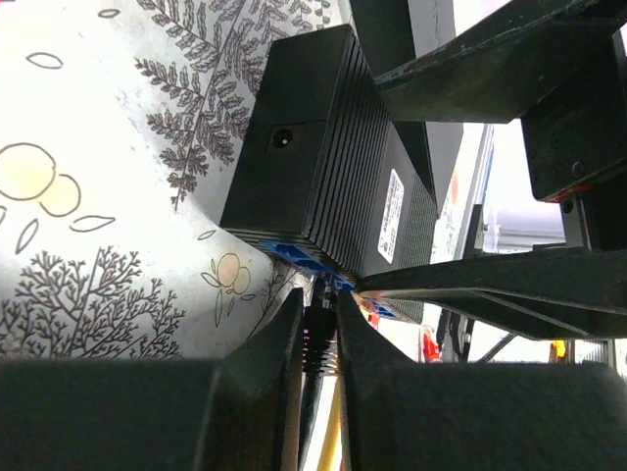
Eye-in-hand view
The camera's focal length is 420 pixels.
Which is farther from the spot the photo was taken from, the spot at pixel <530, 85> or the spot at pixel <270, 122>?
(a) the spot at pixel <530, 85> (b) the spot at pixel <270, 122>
a
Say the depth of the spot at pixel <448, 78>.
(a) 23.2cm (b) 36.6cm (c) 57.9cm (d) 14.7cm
d
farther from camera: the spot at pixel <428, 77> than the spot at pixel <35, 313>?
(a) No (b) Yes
b
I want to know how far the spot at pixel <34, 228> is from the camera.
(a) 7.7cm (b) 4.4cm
a
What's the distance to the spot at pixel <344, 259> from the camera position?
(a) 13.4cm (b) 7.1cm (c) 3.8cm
a
